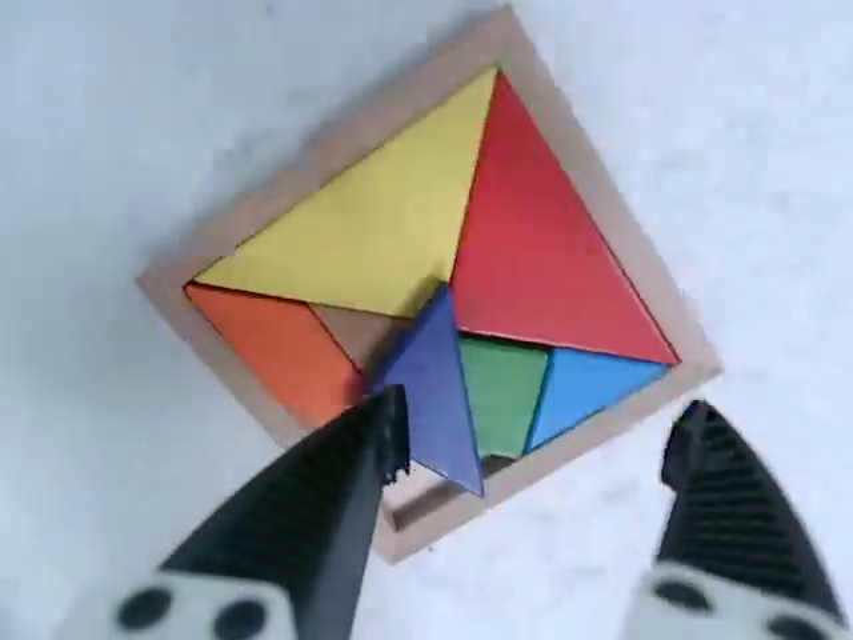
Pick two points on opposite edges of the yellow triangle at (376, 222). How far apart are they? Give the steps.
True span: about 3.9 cm
Edge pixels: (341, 172), (429, 295)
Apparent span = sqrt((429 - 341)^2 + (295 - 172)^2) = 151 px
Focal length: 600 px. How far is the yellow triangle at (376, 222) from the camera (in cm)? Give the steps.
Depth = focal length * true span / apparent span = 600 * 3.9 / 151 = 15.5 cm
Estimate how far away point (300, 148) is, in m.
0.16
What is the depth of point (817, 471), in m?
0.19
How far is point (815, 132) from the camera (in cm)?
15.8
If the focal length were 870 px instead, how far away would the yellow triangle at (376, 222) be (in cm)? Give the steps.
Depth = focal length * true span / apparent span = 870 * 3.9 / 151 = 22.5 cm
